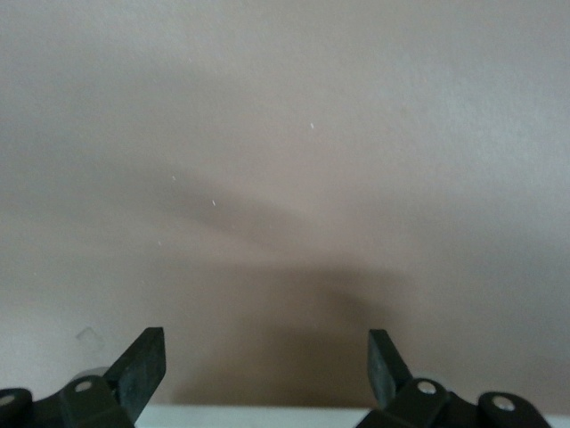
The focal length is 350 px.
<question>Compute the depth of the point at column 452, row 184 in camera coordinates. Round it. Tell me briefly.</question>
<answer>The camera sees the point at column 452, row 184 at a depth of 26 centimetres.</answer>
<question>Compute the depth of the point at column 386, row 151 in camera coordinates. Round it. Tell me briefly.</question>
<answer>The camera sees the point at column 386, row 151 at a depth of 25 centimetres.</answer>
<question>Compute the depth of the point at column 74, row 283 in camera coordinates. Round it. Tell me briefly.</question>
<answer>The camera sees the point at column 74, row 283 at a depth of 30 centimetres.</answer>
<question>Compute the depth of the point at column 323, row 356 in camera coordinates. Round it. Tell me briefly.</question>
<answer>The camera sees the point at column 323, row 356 at a depth of 31 centimetres.</answer>
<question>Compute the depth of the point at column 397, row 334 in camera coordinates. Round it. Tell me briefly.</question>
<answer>The camera sees the point at column 397, row 334 at a depth of 30 centimetres.</answer>
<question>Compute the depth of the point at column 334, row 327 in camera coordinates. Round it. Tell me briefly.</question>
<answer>The camera sees the point at column 334, row 327 at a depth of 30 centimetres.</answer>
